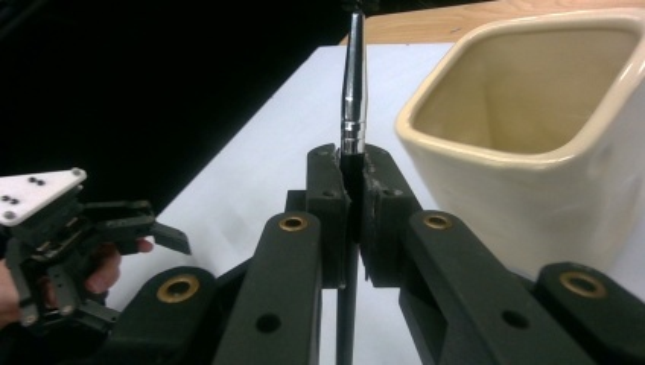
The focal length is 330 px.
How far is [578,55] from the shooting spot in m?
0.143

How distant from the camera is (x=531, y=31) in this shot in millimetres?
150

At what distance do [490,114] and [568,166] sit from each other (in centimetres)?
10.0

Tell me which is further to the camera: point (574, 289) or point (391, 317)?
point (391, 317)

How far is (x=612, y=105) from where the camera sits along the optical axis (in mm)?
105

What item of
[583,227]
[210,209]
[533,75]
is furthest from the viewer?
[210,209]

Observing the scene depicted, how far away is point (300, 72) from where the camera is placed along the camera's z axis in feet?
1.768

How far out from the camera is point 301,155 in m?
0.390

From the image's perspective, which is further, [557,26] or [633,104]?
[557,26]

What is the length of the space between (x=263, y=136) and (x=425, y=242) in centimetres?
42.1

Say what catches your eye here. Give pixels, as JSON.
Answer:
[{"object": "thin pen", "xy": [352, 84]}]

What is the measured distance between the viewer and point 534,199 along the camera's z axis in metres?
0.121

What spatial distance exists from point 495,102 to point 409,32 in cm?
32.2

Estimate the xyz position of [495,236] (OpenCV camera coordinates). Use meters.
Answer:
(0.089, 0.028, 0.169)

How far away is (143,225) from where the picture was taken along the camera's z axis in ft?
1.011

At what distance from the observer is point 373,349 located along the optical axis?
0.209 metres

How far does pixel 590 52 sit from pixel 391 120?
0.203 m

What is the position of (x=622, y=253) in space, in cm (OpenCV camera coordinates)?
(15.5, 3.7, 16.9)
